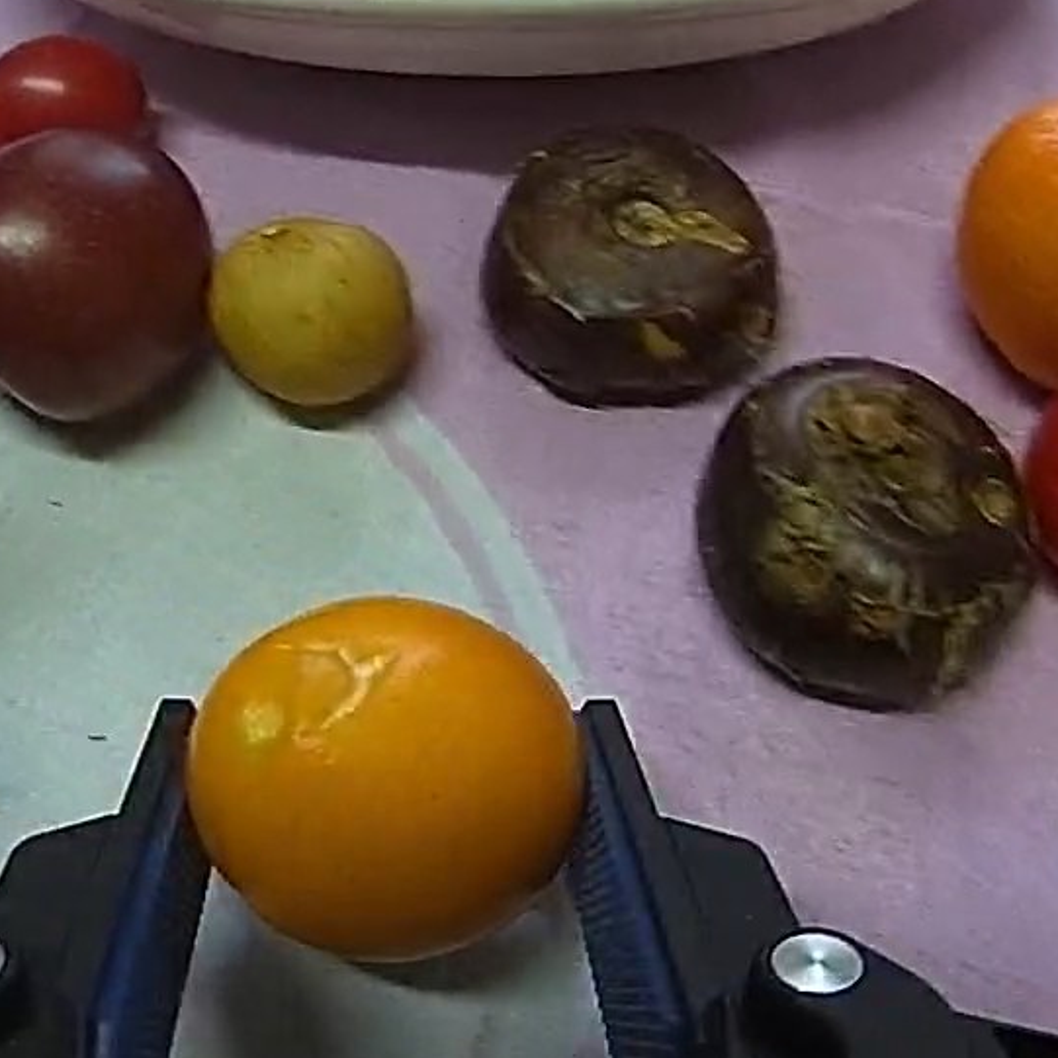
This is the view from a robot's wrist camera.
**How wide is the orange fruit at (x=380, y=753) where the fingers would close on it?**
3 cm

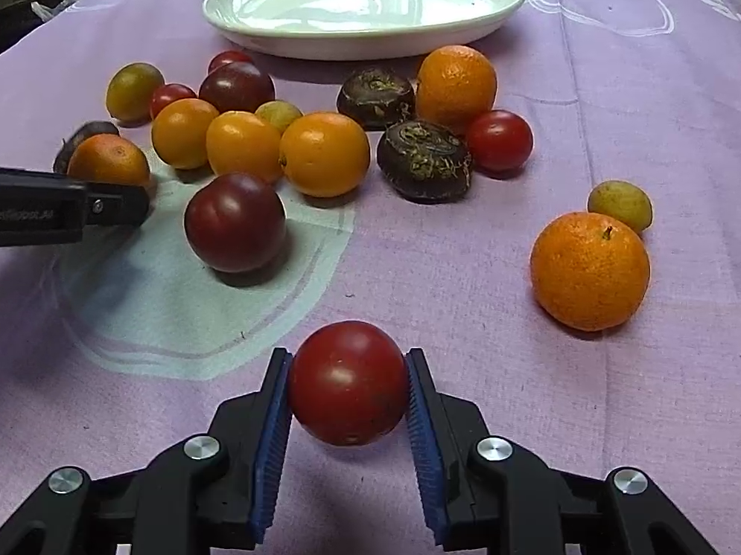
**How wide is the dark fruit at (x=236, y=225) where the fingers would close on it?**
4 cm

